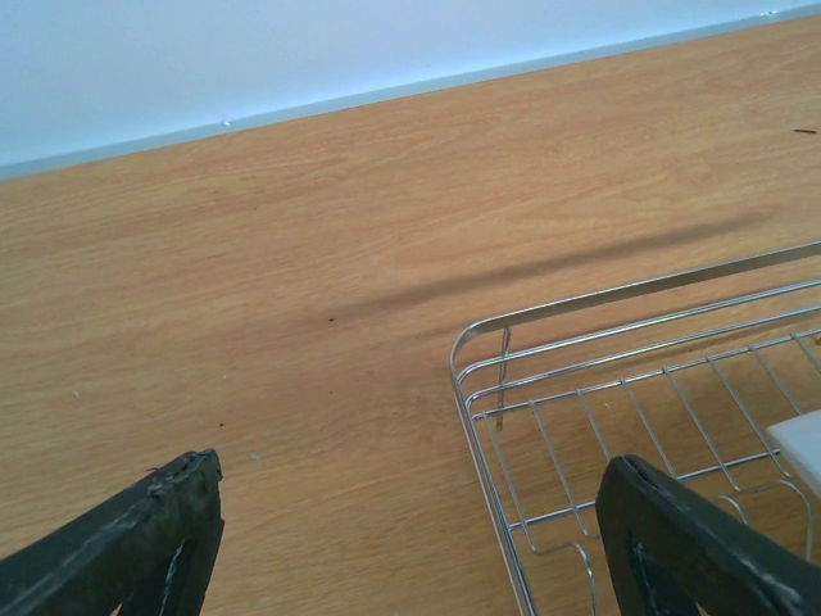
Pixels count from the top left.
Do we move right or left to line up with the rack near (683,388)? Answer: right
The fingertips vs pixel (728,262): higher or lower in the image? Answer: lower
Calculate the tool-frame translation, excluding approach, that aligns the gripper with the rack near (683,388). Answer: 18.0 cm to the right, 12.3 cm down
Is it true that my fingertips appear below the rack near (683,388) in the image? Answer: yes
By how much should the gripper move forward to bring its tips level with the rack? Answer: 20.6 cm
